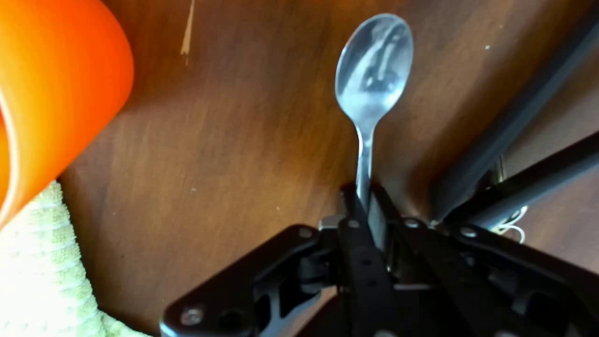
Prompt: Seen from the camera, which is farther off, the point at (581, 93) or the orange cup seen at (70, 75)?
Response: The point at (581, 93).

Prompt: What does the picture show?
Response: It shows a black gripper at a metal spoon on a brown surface, with an orange object and a pale cloth on the left.

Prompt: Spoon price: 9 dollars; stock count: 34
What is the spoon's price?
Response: The spoon's price is 9 dollars.

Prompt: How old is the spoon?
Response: I can't tell the spoon's age from this photo.

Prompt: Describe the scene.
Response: A black gripper reaches in from the bottom of the view, over a brown wooden-looking surface, with a shiny metal spoon at its jaws. At the left are a smooth orange object and a pale, textured cloth. Two dark bars extend in from the right.

